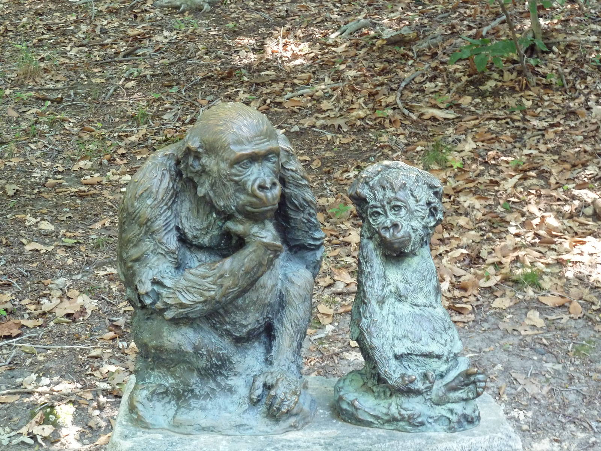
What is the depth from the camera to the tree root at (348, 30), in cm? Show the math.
Edges: (329, 38), (369, 20)
Physical span across the view ≈ 31.7 cm
Span in pixels = sqrt((369 - 329)^2 + (38 - 20)^2) = 44 px
Focal length ≈ 1250 px
Depth = focal length * physical span / span in pixels = 1250 * 31.7 / 44 = 900.6 cm
